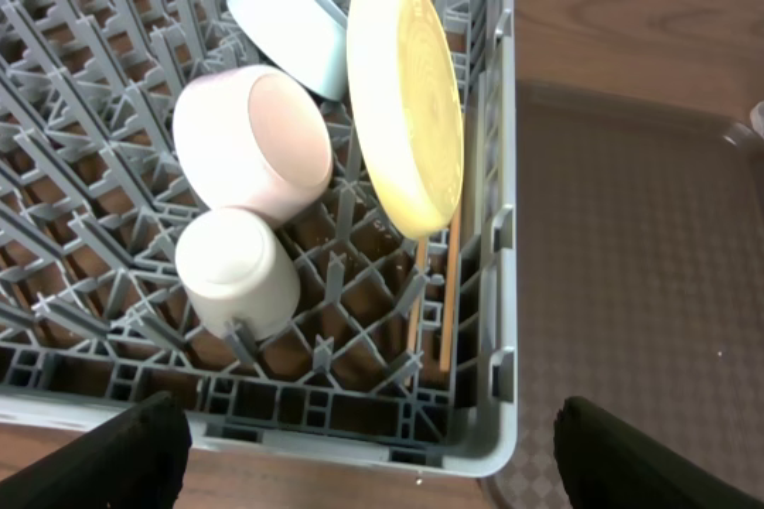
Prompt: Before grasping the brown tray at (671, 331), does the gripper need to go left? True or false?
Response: false

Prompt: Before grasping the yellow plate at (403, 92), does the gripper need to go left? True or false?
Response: false

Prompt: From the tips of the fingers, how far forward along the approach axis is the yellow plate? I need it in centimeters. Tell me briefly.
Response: 20.5 cm or so.

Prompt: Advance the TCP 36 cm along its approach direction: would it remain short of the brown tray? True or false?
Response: false

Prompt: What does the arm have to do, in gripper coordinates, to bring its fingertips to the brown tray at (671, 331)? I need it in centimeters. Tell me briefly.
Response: Move 25.7 cm right, 15.9 cm down and 25.2 cm forward.

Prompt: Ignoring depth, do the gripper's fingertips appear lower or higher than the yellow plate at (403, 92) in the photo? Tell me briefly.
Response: In the photo, the gripper's fingertips appear lower than the yellow plate at (403, 92).

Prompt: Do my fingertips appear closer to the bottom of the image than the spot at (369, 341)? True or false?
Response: True.

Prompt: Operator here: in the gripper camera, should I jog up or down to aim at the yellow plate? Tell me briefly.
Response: Up in the wrist-cam view.

